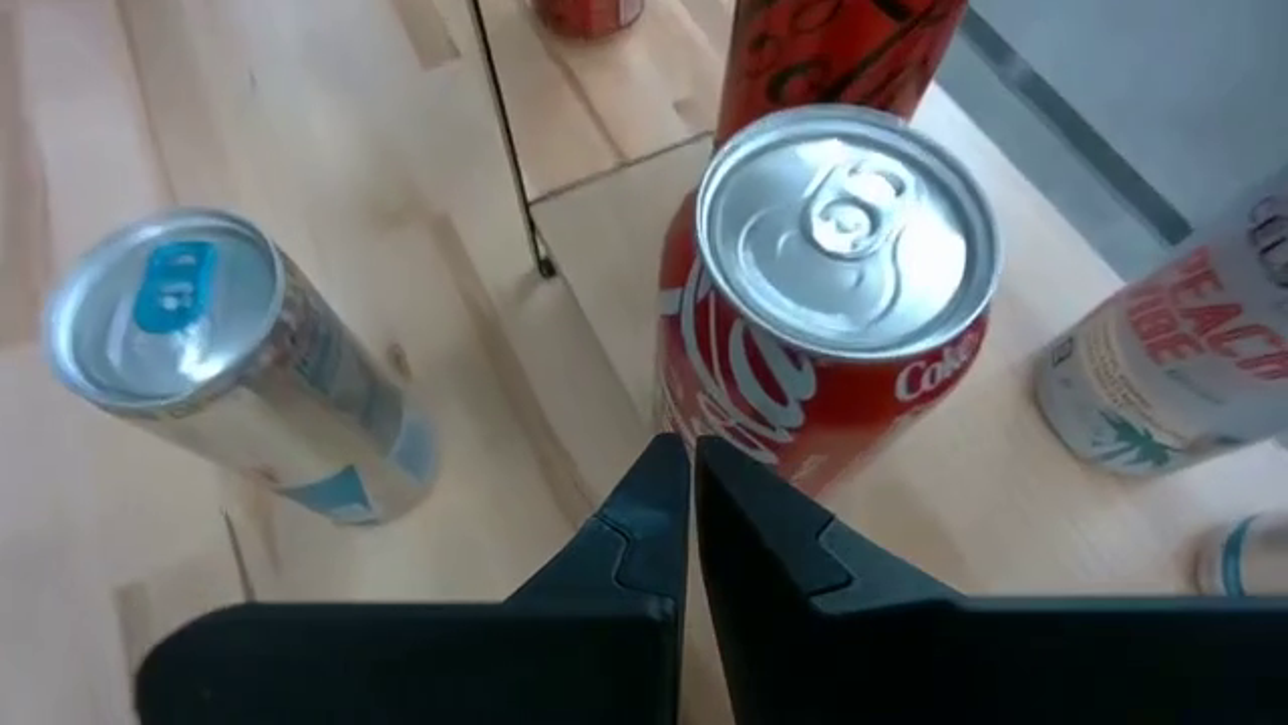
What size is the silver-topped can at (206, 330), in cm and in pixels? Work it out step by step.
Real size ≈ 12.6 cm
Edges: (77, 268), (432, 439)
Size in the image = √((432 − 77)² + (439 − 268)²) = 394 px
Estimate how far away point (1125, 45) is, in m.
1.614
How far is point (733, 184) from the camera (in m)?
0.117
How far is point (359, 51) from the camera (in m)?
0.370
